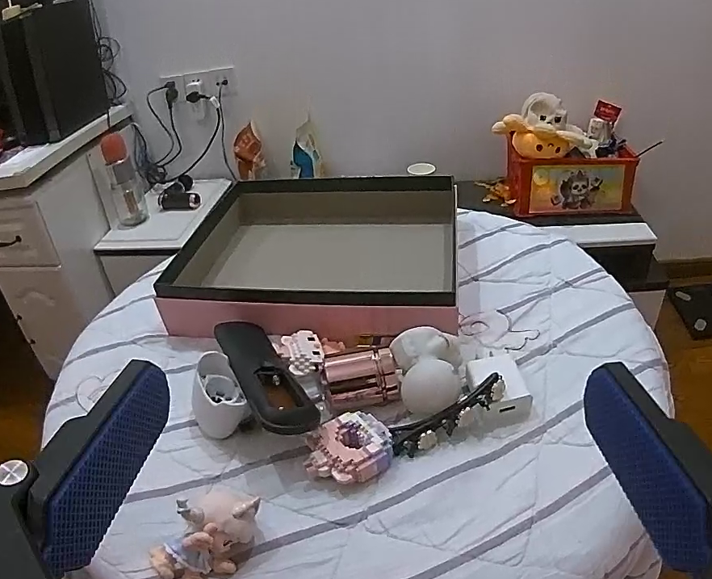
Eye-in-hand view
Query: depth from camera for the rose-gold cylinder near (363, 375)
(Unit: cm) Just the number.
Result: 37.4
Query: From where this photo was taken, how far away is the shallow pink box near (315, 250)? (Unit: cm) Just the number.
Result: 58.2
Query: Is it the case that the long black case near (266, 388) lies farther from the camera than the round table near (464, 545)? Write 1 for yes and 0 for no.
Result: 1
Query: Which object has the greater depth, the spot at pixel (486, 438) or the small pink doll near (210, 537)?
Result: spot at pixel (486, 438)
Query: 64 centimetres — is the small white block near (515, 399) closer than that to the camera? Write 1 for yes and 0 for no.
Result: 1
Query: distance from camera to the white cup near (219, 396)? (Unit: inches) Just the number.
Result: 15.0
